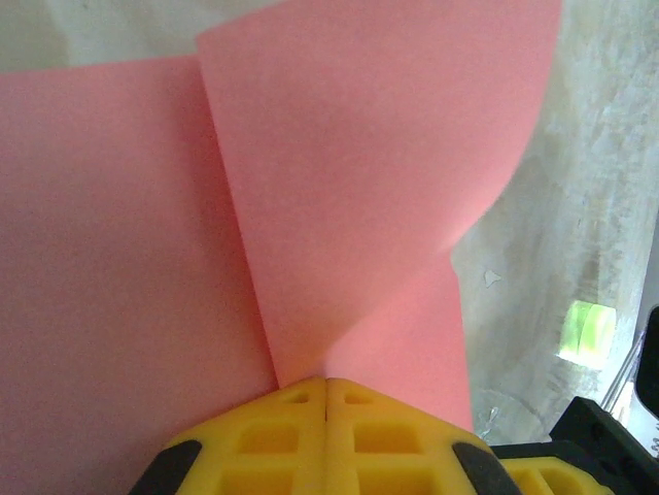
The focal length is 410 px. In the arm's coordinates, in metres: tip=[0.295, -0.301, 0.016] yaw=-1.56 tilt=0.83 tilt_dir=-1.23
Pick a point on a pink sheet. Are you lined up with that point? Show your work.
Pink sheet: pixel (372, 123)
Going straight down, the gripper lands at: (318, 394)
Gap right in the picture ~ 0.014 m
Gap up in the picture ~ 0.063 m
Picture right, in the arm's axes = (cos(yaw), sin(yaw)) = (cos(-1.56), sin(-1.56)) = (0.011, -1.000)
Picture up, in the arm's axes = (-sin(yaw), cos(yaw)) = (1.000, 0.011)
Move = gap right * picture right + gap up * picture up = 0.014 * (0.011, -1.000) + 0.063 * (1.000, 0.011) = (0.063, -0.013) m
New position = tip + move = (0.295, -0.301) + (0.063, -0.013) = (0.358, -0.314) m
Distance to move = sqrt(0.063**2 + (-0.013)**2) = 0.064 m
Lined up (within 0.02 m)? 0.064 >= 0.02, so no
